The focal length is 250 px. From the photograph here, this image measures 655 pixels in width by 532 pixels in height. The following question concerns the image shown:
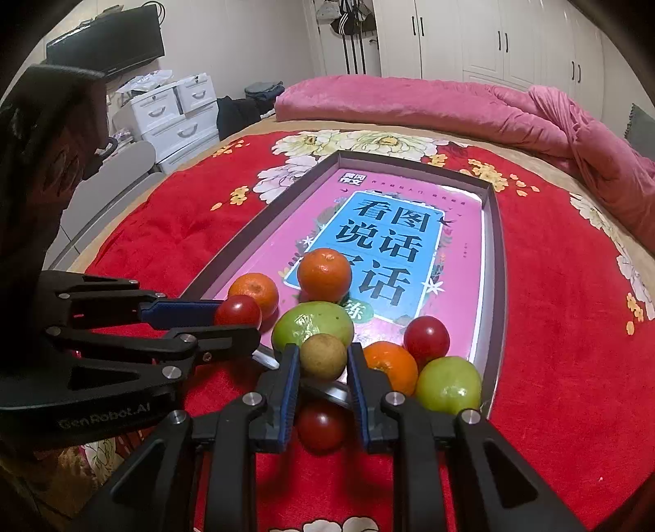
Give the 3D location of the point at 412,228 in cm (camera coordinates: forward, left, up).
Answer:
(25.0, -9.3, 6.2)

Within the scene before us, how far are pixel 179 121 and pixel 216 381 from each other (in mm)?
1496

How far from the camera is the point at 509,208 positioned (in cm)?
25.8

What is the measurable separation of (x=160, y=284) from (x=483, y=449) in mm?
293

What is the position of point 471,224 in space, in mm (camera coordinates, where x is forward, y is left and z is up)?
(247, -168, 71)

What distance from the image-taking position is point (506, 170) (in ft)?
1.037

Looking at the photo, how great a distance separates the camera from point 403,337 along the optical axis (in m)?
0.172

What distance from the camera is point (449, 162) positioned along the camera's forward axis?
1.105 feet

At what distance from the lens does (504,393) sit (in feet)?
0.424

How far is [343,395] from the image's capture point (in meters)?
0.124

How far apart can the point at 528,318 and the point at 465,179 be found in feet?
0.669

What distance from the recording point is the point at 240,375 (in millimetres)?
169

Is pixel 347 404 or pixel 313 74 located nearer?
pixel 347 404

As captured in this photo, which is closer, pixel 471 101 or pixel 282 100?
pixel 471 101

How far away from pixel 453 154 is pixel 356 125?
1.075 ft

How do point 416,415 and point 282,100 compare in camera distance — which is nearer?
point 416,415

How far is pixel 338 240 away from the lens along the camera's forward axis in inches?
9.62
